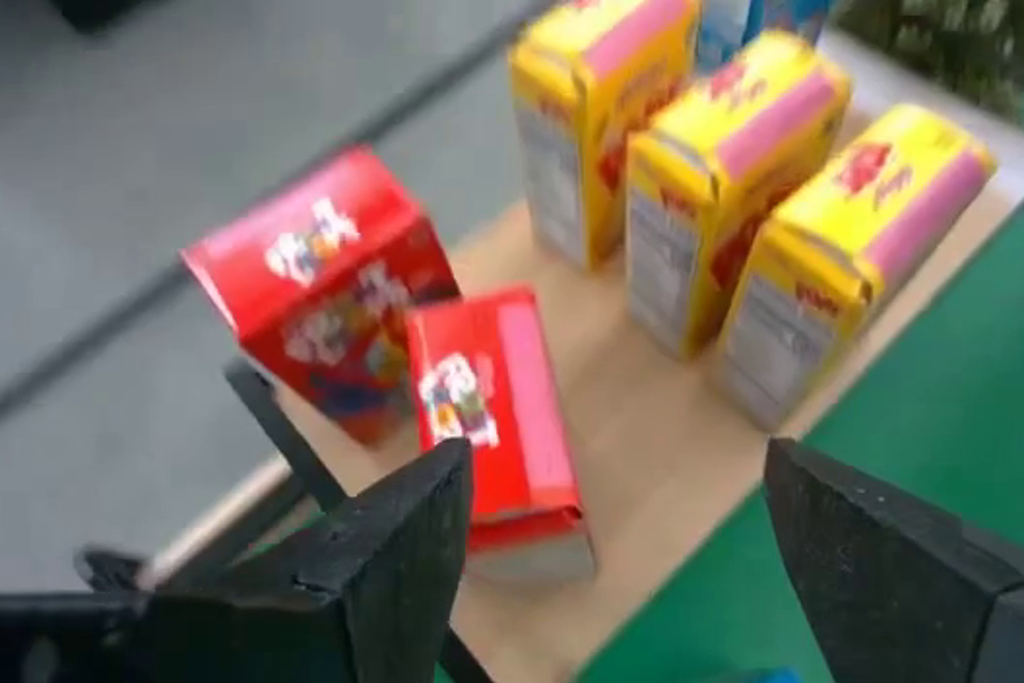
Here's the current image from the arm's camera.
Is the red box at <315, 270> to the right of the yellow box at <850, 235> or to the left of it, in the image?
Left
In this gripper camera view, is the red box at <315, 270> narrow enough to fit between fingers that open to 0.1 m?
Yes
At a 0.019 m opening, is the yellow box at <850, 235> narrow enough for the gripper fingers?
No
